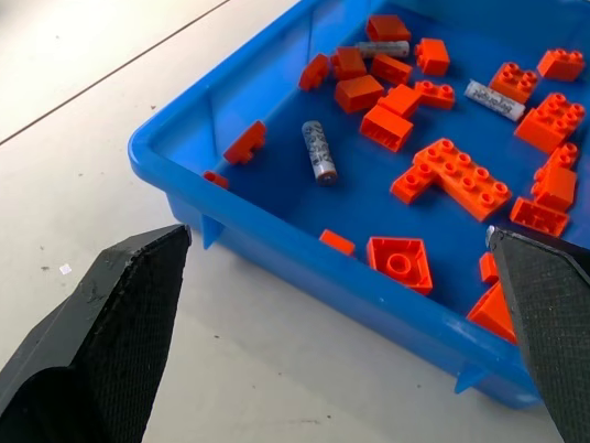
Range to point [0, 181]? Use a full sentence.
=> Point [0, 181] appears at a camera distance of 227 mm.
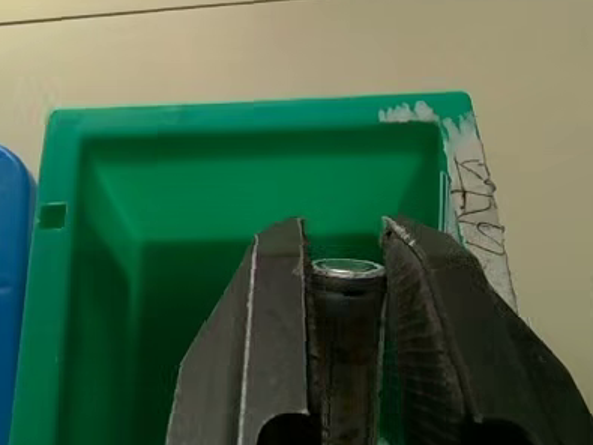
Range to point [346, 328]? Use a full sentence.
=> Point [346, 328] appears at a camera distance of 94 mm.
